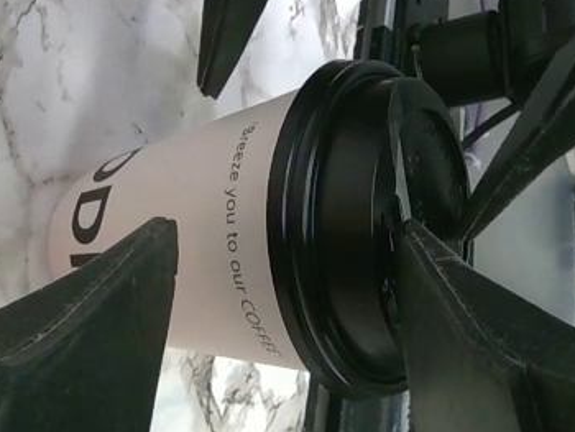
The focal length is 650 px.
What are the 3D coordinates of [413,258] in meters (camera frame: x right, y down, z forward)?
(0.024, 0.008, 0.124)

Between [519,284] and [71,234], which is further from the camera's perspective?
[519,284]

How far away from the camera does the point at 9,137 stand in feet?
0.683

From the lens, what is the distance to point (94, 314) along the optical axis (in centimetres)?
9.6

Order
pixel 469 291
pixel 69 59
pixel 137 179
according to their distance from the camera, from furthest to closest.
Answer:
1. pixel 69 59
2. pixel 137 179
3. pixel 469 291

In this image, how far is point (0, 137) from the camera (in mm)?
206

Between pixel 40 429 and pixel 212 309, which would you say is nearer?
pixel 40 429

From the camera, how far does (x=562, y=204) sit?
30.79 inches

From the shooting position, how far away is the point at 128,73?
25.1 centimetres

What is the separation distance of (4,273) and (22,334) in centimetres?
13.1

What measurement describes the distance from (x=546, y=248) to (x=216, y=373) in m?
0.529

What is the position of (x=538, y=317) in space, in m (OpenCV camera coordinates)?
(0.035, 0.014, 0.090)

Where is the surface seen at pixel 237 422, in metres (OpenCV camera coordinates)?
(-0.021, 0.088, 0.286)

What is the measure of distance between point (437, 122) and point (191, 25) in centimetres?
14.5

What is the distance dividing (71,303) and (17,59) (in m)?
0.144

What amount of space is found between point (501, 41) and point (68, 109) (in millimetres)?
295

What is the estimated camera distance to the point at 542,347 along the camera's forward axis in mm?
77

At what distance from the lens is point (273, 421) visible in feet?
1.003

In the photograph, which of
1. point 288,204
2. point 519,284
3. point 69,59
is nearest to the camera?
point 288,204

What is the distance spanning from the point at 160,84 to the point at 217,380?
12.6 cm

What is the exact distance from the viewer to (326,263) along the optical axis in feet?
0.474

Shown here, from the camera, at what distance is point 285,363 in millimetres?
163

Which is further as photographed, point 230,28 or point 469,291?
point 230,28
